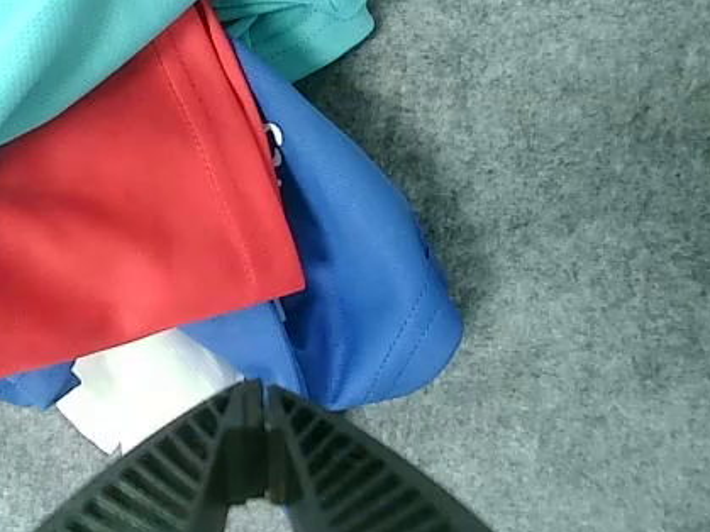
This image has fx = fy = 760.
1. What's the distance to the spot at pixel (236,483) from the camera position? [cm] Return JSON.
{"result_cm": 11.8}
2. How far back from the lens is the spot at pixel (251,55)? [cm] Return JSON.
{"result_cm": 23.6}
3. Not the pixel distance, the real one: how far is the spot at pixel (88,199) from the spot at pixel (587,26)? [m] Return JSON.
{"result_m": 0.177}
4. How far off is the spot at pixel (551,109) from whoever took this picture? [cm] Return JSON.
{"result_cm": 27.0}
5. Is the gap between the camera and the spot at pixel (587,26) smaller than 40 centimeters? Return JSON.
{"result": true}
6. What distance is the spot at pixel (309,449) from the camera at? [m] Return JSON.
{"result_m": 0.114}
